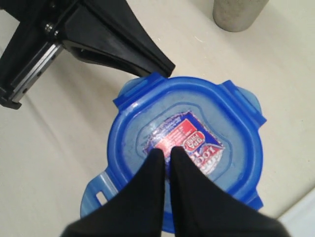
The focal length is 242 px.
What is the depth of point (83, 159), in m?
0.307
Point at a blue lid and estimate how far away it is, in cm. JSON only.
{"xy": [231, 143], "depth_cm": 13.5}
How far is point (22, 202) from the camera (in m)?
0.295
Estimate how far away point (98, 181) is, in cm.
13.2
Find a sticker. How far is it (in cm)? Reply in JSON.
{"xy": [197, 143], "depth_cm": 13.4}
